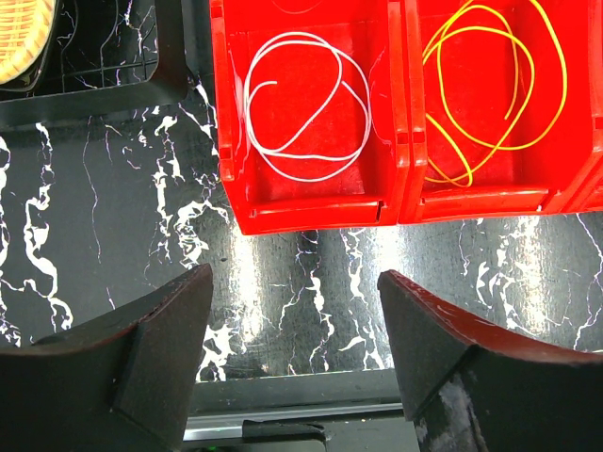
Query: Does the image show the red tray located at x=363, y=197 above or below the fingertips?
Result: The red tray located at x=363, y=197 appears above the fingertips in the image.
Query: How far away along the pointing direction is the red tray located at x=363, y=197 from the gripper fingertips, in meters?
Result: About 0.110 m, forward only.
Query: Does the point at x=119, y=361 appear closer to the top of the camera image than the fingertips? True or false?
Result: False.
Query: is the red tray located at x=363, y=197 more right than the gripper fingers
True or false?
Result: True.
